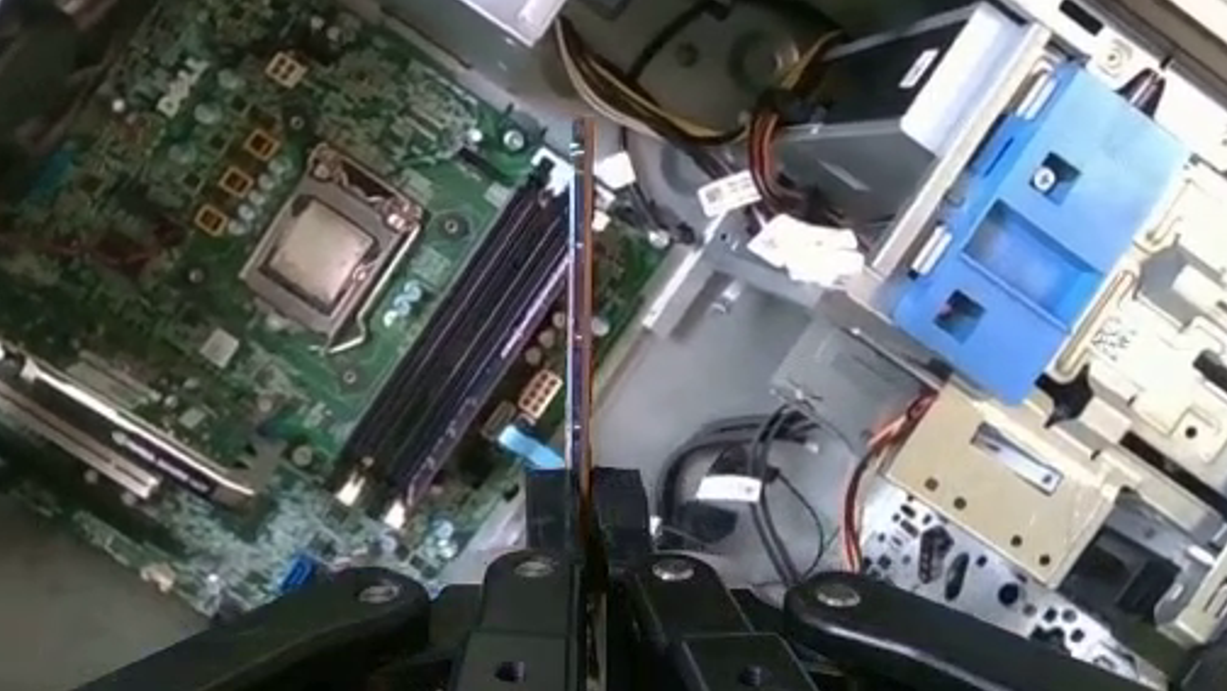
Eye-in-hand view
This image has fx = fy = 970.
Q1. To pick up the processor socket, how wide is it across?
A1. ~5.0 cm.

Q2. distance camera the processor socket
A2. ~38.8 cm.

Q3. How far is the green motherboard from me, looking through this camera?
A3. ~39.1 cm.

